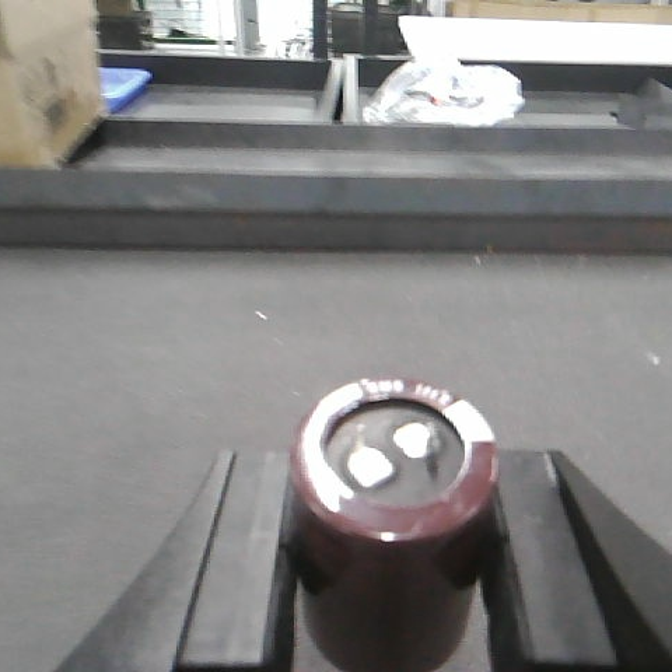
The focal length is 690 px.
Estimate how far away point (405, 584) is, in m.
0.106
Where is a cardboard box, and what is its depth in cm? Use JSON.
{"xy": [23, 108], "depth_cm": 62.3}
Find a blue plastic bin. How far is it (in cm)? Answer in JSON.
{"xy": [123, 84], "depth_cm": 143.7}
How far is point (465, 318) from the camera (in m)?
0.572
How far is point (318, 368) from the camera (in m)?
0.506
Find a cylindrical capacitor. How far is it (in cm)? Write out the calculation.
Location: (394, 465)
Edge pixels: (296, 525), (487, 525)
Size in pixels = 487 - 296 = 191 px
Actual size ~ 2.9 cm
Distance from the camera = focal length * actual size / size in pixels = 690 * 2.9 / 191 = 10.5 cm
